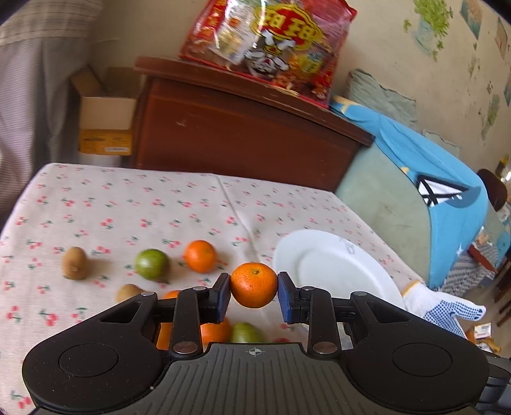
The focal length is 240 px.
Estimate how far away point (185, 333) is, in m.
0.068
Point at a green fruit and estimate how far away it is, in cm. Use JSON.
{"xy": [151, 262], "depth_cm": 18.8}
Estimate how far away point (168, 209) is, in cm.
28.7
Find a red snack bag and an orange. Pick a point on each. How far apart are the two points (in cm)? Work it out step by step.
Red snack bag: at (286, 43), depth ≈ 40.7 cm
Orange: at (254, 282), depth ≈ 13.7 cm
Difference in the image plane ≈ 42.3 cm
Depth difference = 40.7 − 13.7 = 27.0 cm
Straight-line distance = √(difference in the image plane² + depth difference²) = √(42.3² + 27.0²) = 50.2 cm
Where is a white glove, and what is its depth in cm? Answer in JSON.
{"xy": [440, 309], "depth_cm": 27.1}
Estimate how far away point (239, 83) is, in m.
0.319
